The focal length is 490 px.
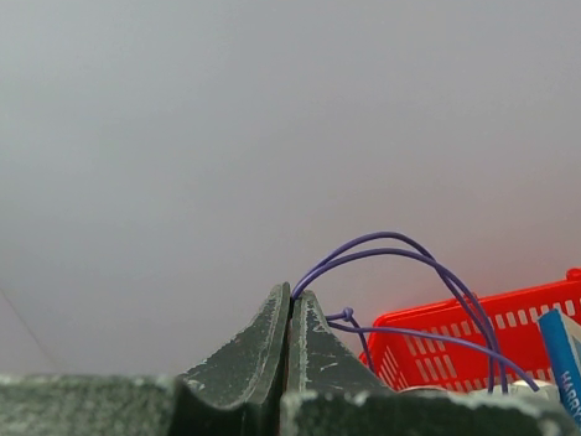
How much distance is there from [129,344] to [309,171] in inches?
14.59

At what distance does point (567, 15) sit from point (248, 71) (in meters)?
0.439

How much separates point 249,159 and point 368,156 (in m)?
0.165

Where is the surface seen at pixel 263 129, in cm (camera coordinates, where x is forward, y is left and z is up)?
(66.0, 3.6, 11.8)

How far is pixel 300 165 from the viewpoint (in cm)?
67.7

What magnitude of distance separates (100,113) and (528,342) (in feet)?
2.187

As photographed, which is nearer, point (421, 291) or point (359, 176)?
point (359, 176)

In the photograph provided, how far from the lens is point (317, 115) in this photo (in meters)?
0.661

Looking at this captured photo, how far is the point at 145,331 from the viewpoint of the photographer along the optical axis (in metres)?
0.722

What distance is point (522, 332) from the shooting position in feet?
2.204

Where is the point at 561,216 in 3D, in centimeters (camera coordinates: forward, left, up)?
(72.7, -42.0, 0.3)

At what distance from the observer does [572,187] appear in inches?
28.16

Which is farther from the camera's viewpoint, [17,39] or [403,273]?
[403,273]

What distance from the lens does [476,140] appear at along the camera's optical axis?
68.6 centimetres

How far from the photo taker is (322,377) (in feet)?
0.263

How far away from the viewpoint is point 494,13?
2.101 ft

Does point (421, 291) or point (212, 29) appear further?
point (421, 291)
